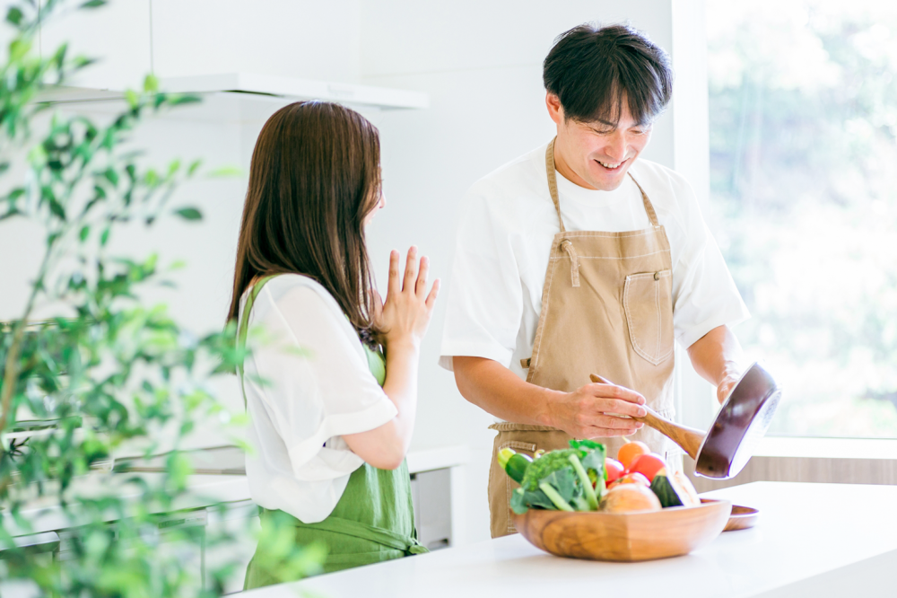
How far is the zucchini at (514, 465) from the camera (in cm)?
244.9
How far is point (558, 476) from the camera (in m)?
2.359
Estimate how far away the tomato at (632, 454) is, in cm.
253.5
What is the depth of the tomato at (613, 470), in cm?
244.1
